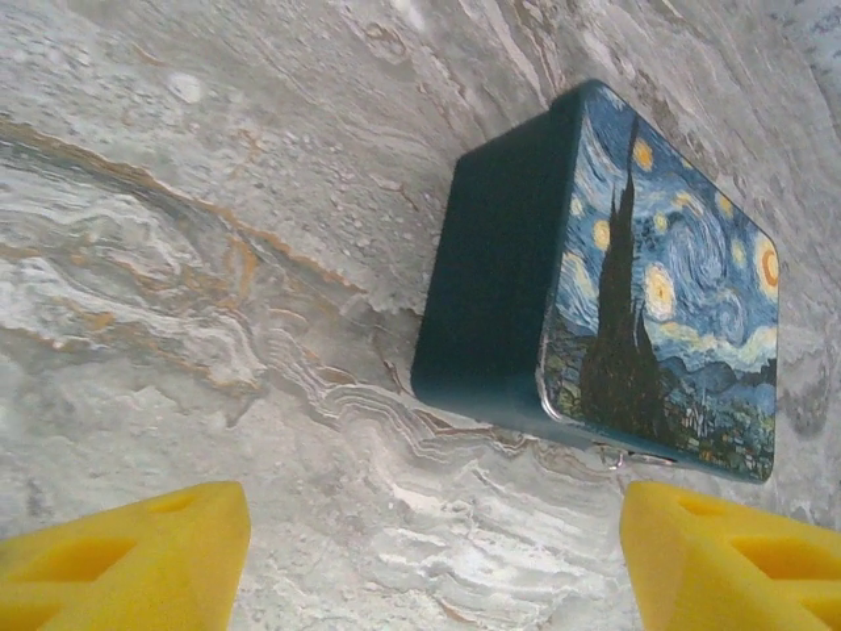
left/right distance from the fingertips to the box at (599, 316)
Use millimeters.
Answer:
right: 59mm
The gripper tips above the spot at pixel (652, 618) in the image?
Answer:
yes
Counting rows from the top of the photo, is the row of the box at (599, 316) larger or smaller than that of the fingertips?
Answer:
smaller
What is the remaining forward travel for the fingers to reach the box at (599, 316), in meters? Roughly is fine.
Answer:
0.09m
